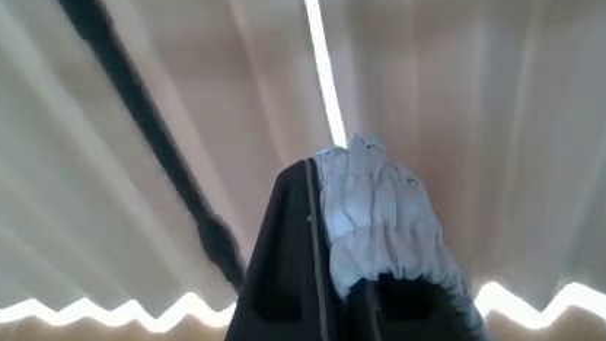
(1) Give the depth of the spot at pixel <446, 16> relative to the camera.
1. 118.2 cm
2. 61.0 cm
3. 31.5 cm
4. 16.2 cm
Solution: 2.
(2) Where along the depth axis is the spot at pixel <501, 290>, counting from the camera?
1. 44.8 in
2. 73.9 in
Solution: 1.
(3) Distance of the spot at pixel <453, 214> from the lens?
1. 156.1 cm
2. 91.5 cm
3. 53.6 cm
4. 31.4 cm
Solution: 2.
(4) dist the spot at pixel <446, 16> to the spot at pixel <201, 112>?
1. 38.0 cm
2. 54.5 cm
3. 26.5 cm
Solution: 1.
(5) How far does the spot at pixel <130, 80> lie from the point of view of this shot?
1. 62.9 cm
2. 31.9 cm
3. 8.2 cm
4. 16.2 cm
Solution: 2.
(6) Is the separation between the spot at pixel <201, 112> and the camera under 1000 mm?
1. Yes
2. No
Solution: 1.
